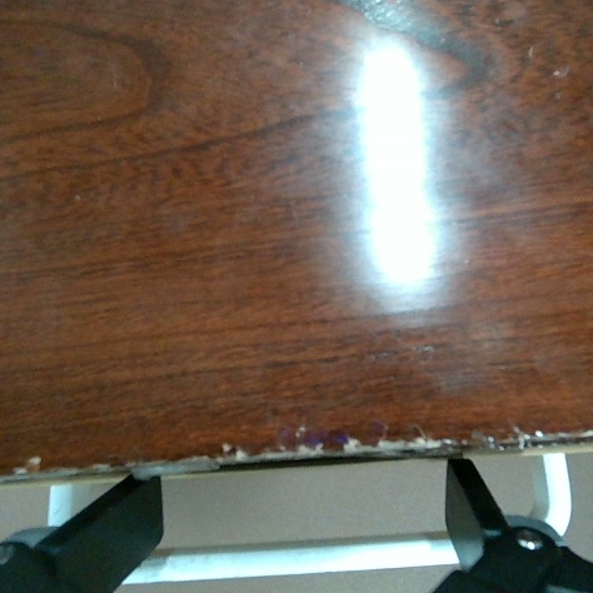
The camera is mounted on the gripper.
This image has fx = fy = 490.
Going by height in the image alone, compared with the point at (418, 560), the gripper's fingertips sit higher.
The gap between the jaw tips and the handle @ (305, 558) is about 2 centimeters.
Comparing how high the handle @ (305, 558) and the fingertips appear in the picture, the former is lower.
